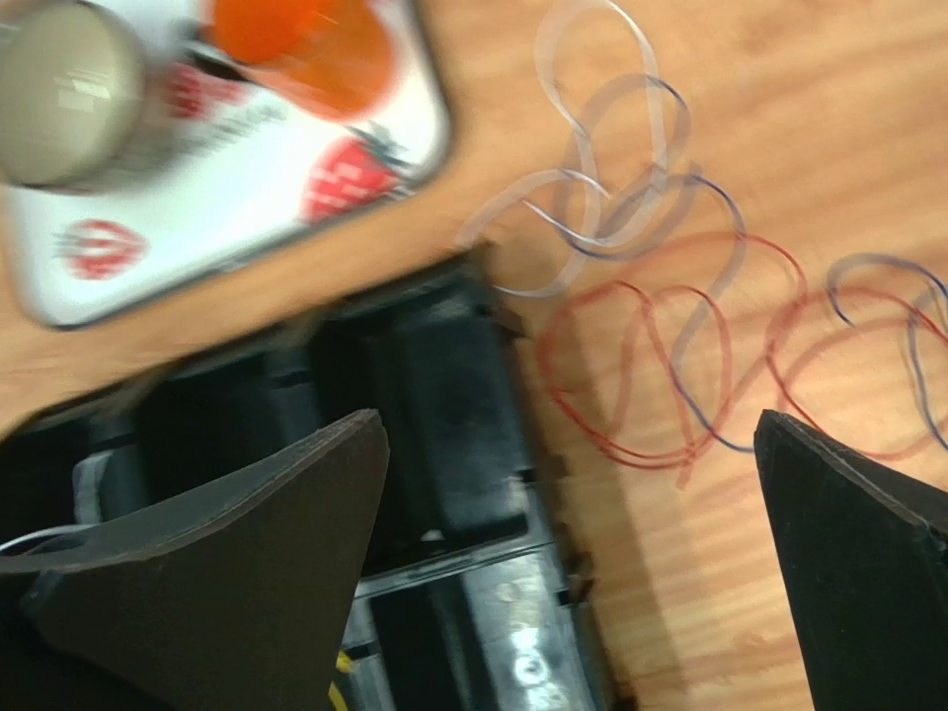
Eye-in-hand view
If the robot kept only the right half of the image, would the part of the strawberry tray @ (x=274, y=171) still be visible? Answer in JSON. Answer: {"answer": "no"}
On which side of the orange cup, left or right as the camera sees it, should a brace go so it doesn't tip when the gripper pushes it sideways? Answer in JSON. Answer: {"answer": "left"}
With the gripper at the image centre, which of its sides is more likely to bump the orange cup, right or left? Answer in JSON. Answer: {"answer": "left"}
